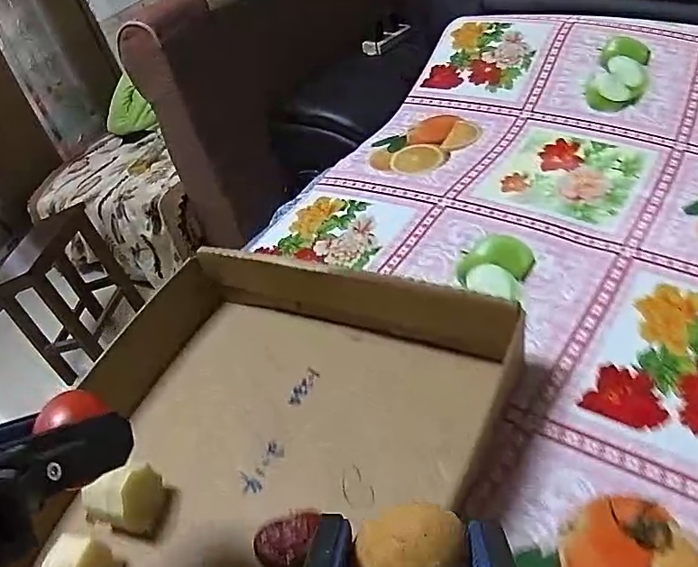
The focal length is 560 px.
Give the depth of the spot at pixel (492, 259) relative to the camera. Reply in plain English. About 308 millimetres.
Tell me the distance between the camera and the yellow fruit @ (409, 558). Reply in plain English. I'd estimate 98 millimetres.
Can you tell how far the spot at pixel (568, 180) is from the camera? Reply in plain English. The camera is 343 millimetres from the spot at pixel (568, 180).
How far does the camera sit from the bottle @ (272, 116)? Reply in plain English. The camera can't see the bottle from here.
